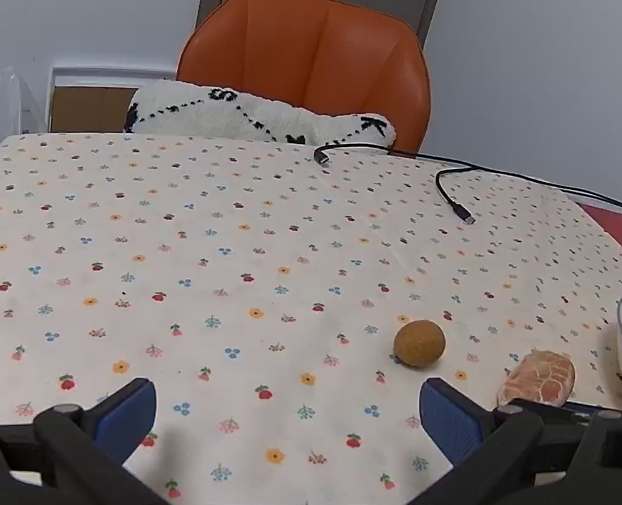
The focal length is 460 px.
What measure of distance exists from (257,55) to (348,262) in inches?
25.98

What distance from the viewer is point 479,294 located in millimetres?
319

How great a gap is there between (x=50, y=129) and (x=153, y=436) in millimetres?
1513

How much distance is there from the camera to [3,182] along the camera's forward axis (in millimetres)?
292

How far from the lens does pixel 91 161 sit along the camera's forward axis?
349mm

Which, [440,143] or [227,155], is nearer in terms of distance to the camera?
[227,155]

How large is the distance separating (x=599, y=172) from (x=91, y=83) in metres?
1.55

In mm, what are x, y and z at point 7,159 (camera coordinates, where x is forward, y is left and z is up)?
(321, 254, 82)

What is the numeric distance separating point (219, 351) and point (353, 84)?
0.75m

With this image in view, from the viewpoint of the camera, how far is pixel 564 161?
1108mm

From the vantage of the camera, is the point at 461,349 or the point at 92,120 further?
the point at 92,120

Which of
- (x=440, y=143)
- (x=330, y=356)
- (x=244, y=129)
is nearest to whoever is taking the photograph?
(x=330, y=356)

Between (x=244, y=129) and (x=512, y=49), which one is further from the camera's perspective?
(x=512, y=49)

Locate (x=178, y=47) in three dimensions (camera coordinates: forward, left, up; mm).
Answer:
(1439, 451, 719)

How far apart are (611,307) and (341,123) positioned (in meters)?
0.57

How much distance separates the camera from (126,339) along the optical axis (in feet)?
0.68

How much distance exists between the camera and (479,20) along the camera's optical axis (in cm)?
138.6

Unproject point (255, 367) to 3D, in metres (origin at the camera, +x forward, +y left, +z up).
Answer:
(0.213, 0.026, -0.055)

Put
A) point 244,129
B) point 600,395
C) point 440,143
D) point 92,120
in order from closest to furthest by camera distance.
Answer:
point 600,395 → point 244,129 → point 92,120 → point 440,143

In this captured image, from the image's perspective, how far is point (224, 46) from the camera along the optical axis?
2.596ft

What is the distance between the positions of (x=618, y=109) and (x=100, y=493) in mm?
1253

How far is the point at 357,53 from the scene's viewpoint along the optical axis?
2.740ft

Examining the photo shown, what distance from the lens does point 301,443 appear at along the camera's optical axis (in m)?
0.18
